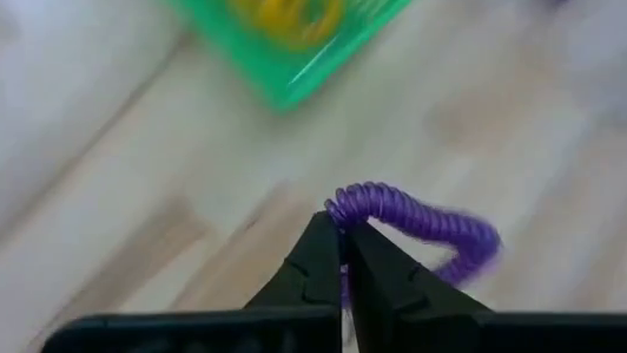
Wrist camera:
Q1. How far away from the viewer does the spot at [252, 236] sit? I need it in cm. No need to be exact.
A1. 22

Q2. What's the depth to the spot at [413, 195]? I need it in cm. No need to be exact.
A2. 23

Q3. Is the spot at [389, 177] more remote from the camera than the spot at [284, 77]?
A3. Yes

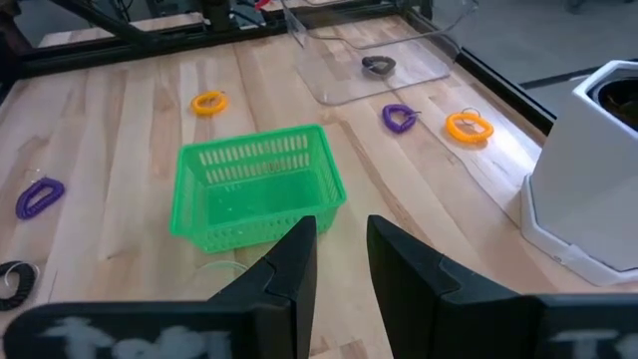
Q4. How far away from the viewer does the spot at [114, 181] sit? I need it in cm. No need to be exact.
A4. 38

Q5. What's the depth to the spot at [357, 89]? I need it in cm. No need to be exact.
A5. 47

Q6. Is the spot at [500, 44] more remote from the camera than the spot at [596, 113]?
A6. Yes

